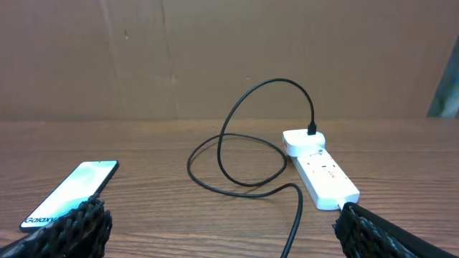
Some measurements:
left or right from the fingertips to the phone ... left
fingers to the phone forward along the gripper's pointing direction ... 10.0 in
